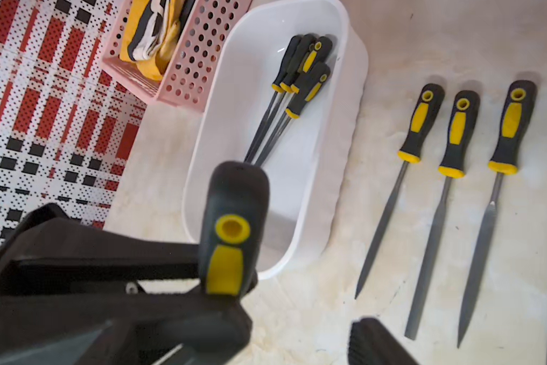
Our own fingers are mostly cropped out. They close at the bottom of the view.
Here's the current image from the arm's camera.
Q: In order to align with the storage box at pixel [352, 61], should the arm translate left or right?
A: Right.
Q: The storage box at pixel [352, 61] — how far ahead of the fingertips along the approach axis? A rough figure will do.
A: 25 centimetres.
